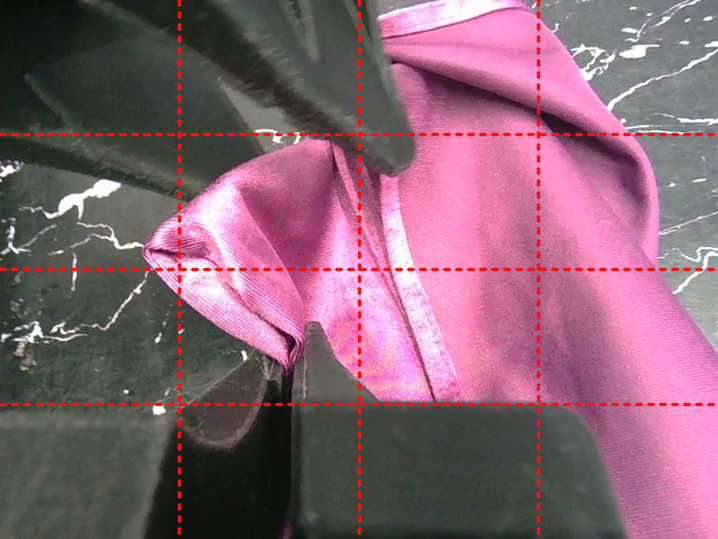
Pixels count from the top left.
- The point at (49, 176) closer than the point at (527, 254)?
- No.
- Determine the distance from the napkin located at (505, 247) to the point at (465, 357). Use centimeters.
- roughly 4 cm
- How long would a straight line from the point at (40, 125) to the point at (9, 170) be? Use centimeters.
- Straight line: 13 cm.
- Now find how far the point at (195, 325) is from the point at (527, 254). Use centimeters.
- Around 11 cm.
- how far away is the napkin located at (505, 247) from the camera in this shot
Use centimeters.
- Somewhere near 15 cm.
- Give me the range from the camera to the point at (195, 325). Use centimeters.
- Depth: 17 cm.
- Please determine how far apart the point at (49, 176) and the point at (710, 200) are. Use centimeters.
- About 25 cm, straight-line.
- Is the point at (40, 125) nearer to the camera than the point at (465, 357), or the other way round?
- The point at (40, 125) is the nearer one.
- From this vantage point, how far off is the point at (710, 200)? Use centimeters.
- Approximately 17 cm.
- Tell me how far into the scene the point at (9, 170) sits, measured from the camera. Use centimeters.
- Around 20 cm.
